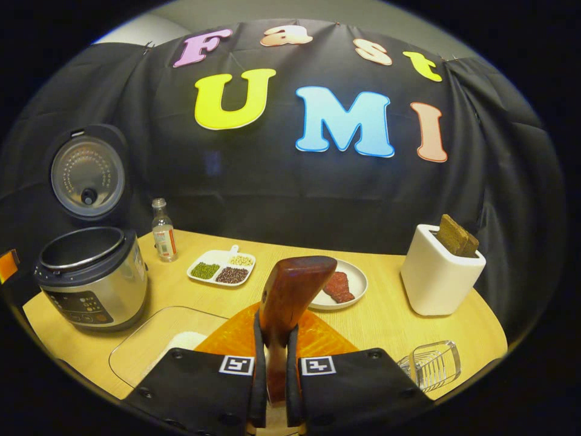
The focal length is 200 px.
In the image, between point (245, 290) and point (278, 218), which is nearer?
point (245, 290)

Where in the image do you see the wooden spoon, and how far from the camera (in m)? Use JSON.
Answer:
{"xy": [290, 290], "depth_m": 0.084}

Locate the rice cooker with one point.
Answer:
(91, 282)

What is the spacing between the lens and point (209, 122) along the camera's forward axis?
57.9 cm

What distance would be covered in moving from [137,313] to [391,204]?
833 millimetres

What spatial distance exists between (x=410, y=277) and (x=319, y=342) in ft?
1.36

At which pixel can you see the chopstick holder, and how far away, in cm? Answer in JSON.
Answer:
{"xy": [438, 275], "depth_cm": 26.7}

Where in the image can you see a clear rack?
(433,363)

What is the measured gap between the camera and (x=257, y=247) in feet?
2.10

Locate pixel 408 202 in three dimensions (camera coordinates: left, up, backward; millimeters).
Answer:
(-465, 71, -660)

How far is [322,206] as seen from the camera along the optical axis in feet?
2.23

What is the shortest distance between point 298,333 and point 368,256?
0.58m

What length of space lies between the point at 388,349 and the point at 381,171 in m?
0.63

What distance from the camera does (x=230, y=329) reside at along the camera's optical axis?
92mm

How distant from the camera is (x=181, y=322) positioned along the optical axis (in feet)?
0.89

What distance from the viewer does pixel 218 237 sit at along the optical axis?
70.5 centimetres

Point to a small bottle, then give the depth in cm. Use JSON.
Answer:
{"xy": [164, 230], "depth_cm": 44.6}

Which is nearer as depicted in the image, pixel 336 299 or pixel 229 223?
pixel 336 299

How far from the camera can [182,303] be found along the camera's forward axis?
1.062 feet

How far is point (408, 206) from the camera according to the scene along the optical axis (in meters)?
0.66

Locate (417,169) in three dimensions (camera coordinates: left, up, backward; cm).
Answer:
(-50.2, 21.8, -62.1)

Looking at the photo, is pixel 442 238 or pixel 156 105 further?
pixel 156 105
